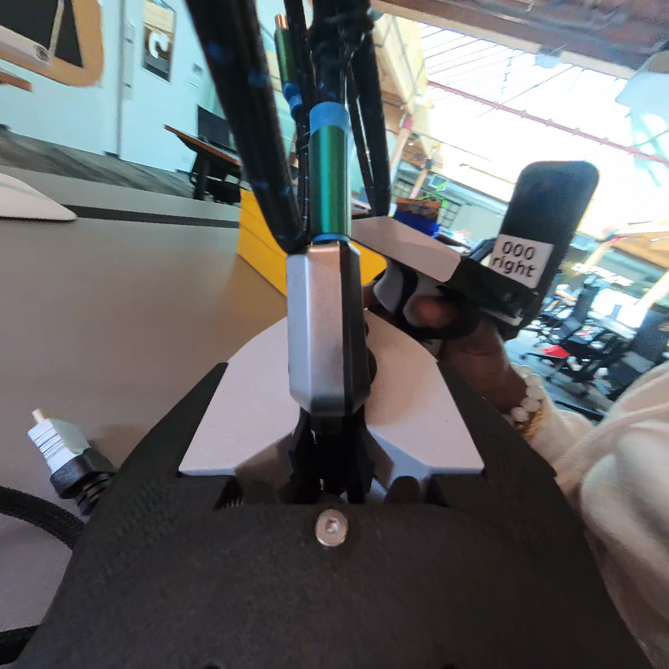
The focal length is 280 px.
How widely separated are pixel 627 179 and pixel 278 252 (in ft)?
22.40

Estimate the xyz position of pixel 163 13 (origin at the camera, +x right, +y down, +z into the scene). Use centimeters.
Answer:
(-223.0, -419.4, 367.0)

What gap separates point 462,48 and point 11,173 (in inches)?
240.32

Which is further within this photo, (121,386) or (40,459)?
(121,386)

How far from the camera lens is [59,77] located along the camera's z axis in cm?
31.9

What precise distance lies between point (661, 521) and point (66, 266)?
0.47 metres

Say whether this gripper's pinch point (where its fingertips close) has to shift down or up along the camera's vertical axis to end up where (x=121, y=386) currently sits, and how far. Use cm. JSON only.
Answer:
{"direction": "down", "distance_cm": 4.4}

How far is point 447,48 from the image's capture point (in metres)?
4.35

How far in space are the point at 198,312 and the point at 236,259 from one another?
0.20 metres

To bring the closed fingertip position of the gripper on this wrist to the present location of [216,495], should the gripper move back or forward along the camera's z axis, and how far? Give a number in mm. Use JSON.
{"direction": "back", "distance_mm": 86}

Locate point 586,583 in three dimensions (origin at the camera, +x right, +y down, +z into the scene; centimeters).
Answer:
(4.1, 4.1, 4.6)

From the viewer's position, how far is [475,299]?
0.14m

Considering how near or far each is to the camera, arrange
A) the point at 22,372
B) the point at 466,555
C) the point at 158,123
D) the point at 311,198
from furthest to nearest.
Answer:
1. the point at 158,123
2. the point at 22,372
3. the point at 311,198
4. the point at 466,555

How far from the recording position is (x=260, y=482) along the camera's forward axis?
0.06m

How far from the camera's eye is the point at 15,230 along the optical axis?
29.3 cm

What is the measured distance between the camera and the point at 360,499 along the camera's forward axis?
0.09 meters

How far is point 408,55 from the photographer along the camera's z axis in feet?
16.03

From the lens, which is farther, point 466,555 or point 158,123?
point 158,123

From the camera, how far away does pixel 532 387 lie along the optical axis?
22.0cm

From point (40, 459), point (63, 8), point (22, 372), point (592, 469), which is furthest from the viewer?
point (63, 8)

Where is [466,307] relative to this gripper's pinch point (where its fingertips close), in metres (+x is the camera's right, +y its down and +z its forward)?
(0.074, -0.005, 0.014)

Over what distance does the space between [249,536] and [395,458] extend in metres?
0.04

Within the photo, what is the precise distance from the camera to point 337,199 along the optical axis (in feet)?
0.23

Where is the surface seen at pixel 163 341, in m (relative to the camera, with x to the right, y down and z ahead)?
(-0.144, 0.006, 0.238)

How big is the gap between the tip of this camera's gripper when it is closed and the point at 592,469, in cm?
20.6

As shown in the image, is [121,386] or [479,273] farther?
[121,386]

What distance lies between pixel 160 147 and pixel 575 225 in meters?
5.88
